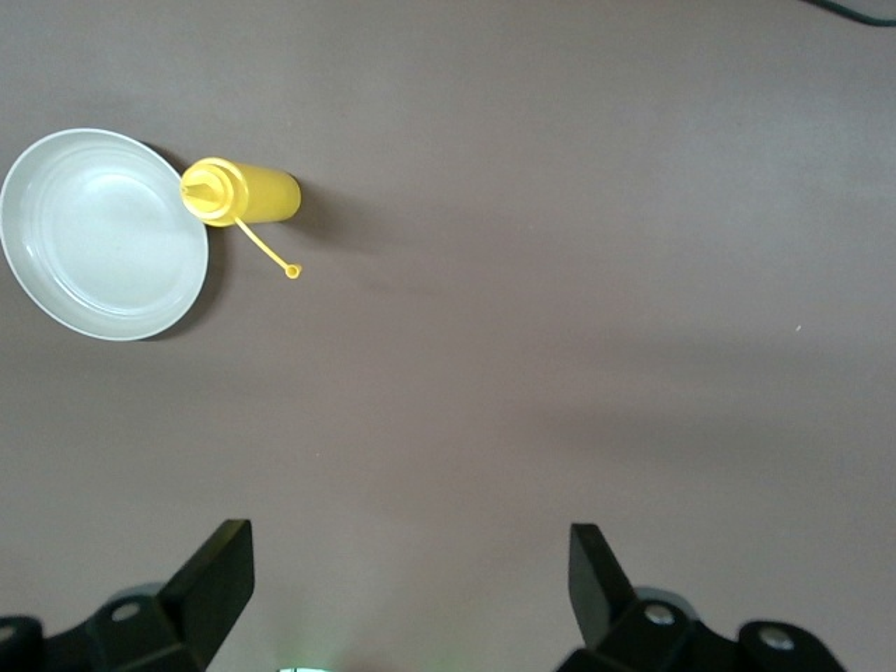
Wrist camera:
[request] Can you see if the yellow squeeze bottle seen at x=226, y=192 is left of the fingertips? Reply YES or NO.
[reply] YES.
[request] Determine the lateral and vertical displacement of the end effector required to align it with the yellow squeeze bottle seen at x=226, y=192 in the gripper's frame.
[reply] Move 0.143m left and 0.135m up.
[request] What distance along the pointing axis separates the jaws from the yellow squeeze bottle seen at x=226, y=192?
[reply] The yellow squeeze bottle seen at x=226, y=192 is 0.227m ahead.
